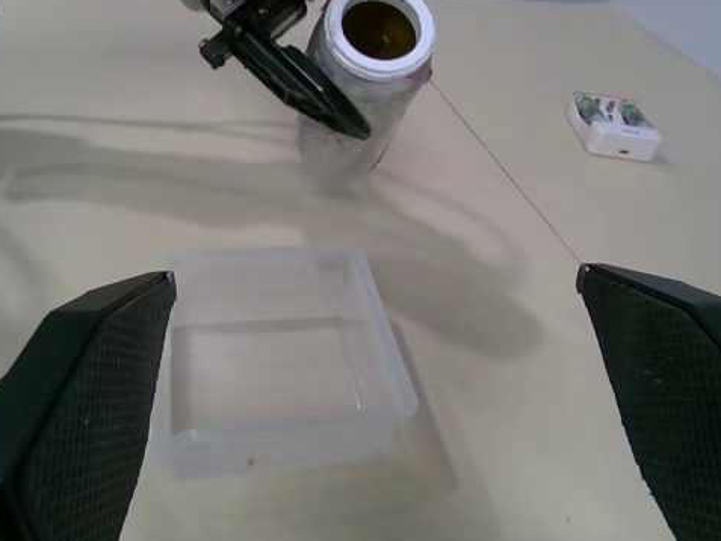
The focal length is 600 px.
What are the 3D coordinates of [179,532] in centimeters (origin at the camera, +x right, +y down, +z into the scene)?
(-7.3, 10.6, 24.2)

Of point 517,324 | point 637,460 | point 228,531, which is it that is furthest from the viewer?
point 517,324

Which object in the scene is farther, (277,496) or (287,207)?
(287,207)

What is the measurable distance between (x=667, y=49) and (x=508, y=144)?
427 mm

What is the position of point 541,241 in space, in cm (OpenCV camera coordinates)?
(12.8, -2.2, 42.8)

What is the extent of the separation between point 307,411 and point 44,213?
0.21 m

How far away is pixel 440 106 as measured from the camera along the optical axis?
0.55 m

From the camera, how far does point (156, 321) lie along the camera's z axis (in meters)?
0.09

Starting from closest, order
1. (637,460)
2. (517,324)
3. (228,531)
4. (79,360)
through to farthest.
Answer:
(79,360) → (637,460) → (228,531) → (517,324)

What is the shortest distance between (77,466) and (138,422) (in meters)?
0.02

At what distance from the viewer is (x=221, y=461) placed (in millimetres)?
265

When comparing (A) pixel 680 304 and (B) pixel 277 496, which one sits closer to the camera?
(A) pixel 680 304

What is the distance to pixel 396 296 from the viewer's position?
1.176 feet

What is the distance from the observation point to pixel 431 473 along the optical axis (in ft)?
0.92

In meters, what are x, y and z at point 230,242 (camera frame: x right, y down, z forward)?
(-0.081, -0.018, 0.365)

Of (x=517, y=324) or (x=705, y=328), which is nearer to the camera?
(x=705, y=328)

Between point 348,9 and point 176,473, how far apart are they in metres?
0.21

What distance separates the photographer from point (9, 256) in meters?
0.33

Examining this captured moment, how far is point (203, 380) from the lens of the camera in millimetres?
292

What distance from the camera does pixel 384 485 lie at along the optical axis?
0.27 meters

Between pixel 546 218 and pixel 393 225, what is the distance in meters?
0.12

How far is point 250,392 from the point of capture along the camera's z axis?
0.956 feet

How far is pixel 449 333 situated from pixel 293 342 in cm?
9.1
